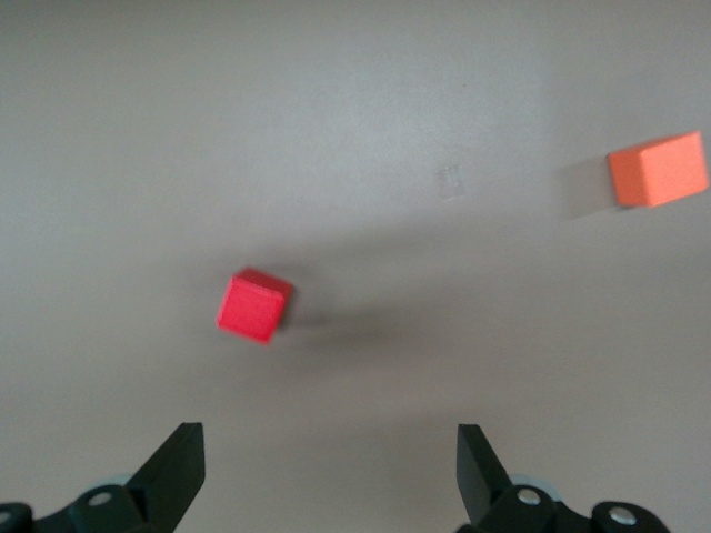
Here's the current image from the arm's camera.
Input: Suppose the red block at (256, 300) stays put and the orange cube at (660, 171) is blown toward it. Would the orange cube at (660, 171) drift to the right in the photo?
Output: no
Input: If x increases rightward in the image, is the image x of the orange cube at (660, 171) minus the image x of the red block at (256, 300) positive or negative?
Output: positive
